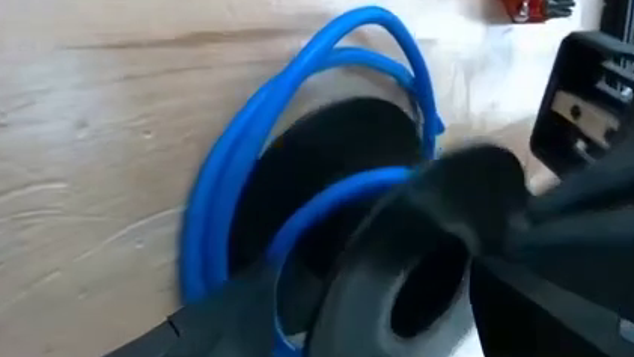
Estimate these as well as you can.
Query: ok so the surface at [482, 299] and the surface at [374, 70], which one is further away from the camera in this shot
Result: the surface at [374, 70]
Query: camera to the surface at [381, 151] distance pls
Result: 162 millimetres
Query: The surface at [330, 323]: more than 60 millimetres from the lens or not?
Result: yes
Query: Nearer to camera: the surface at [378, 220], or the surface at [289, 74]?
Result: the surface at [378, 220]
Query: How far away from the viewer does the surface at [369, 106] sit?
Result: 159 millimetres
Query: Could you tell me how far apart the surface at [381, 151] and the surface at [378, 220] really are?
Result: 69 millimetres
